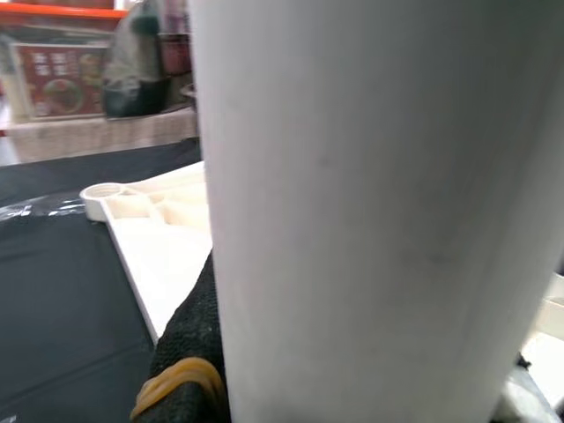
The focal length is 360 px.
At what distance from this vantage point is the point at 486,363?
0.201 ft

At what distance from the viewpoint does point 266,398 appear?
66mm

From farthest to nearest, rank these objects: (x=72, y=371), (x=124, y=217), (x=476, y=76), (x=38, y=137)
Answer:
(x=38, y=137) → (x=124, y=217) → (x=72, y=371) → (x=476, y=76)

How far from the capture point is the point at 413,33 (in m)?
0.043

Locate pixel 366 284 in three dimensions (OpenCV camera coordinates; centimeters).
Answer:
(1.2, 1.2, 5.3)

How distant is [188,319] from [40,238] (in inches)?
20.23

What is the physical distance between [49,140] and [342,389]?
4.030ft

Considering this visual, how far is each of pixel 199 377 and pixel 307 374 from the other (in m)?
0.021

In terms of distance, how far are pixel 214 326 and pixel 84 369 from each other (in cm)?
29.8

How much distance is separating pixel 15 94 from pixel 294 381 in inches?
50.79

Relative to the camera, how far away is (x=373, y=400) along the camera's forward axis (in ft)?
0.203

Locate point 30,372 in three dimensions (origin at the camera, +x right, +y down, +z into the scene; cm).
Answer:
(-20.9, 13.9, 29.4)

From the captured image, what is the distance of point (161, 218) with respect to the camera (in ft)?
1.632

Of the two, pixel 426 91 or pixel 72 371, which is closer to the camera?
pixel 426 91

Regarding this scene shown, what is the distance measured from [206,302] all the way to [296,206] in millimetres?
34

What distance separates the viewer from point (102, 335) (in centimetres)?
33.1

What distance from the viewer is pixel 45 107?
104.8 cm

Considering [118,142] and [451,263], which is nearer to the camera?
[451,263]

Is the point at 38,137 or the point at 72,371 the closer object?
the point at 72,371

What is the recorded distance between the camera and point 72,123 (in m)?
1.060

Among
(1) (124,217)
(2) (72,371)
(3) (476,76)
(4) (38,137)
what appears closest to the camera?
(3) (476,76)

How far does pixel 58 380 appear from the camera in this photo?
0.288m

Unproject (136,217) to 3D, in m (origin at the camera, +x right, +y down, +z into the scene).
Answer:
(-0.204, 0.017, 0.496)
